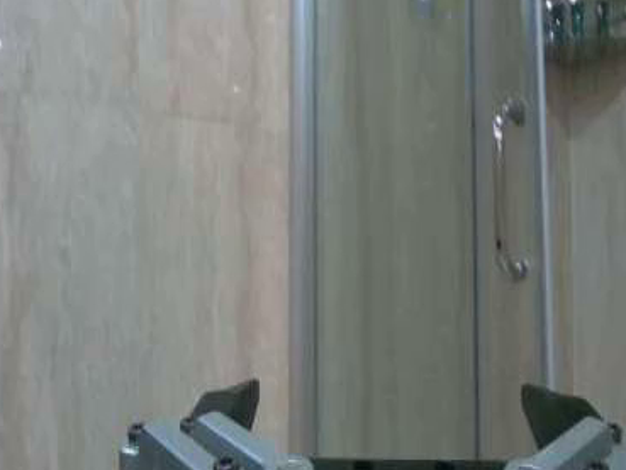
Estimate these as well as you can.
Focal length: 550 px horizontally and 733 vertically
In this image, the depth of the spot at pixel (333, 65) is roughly 94 cm.
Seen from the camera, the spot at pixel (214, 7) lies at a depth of 88 cm.
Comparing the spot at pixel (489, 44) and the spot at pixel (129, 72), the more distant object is the spot at pixel (129, 72).
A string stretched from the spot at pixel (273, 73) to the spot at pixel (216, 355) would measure 36 cm.
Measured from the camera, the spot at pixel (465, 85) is 65 cm away.
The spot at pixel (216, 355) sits 87 cm from the camera.
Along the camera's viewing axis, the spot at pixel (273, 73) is 93 cm out.
